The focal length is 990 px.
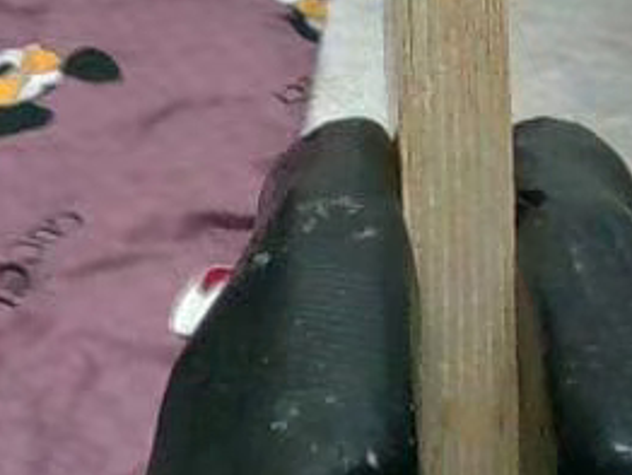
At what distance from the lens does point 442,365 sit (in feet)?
0.245

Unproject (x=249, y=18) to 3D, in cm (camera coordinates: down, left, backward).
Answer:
(-21.2, 6.4, -93.2)

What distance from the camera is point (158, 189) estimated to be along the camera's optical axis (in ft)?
2.309

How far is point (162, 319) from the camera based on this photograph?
1.975 feet

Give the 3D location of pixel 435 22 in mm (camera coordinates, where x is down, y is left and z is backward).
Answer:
(-18, -10, -78)

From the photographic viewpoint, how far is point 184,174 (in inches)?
28.38

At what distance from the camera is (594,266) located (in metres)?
0.070

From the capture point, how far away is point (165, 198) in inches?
27.28

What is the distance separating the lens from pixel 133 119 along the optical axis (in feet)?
2.562

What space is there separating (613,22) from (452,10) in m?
1.112

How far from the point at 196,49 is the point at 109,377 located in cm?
39.6

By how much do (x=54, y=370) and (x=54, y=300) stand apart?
0.062 metres

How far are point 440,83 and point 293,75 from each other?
80.5 centimetres

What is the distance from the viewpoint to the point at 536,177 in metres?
0.082

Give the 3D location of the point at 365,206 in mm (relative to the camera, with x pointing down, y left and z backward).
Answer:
(-3, -4, -76)

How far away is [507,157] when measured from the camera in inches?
3.00
